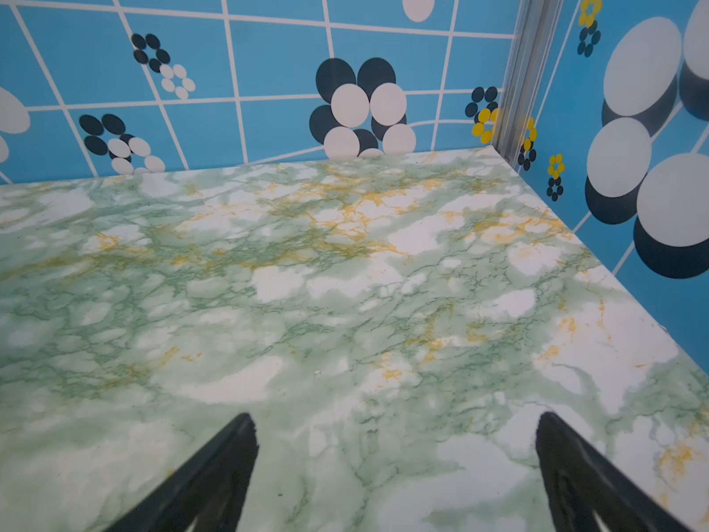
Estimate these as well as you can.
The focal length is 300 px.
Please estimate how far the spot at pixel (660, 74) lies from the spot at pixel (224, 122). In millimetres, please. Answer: 503 mm
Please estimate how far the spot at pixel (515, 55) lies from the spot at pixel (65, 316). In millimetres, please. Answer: 573 mm
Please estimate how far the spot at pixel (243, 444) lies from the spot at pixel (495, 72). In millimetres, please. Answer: 515 mm
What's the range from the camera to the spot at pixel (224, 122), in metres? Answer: 0.439 m
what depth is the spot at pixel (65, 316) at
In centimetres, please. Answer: 26.8 cm
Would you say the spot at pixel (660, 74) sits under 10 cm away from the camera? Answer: no
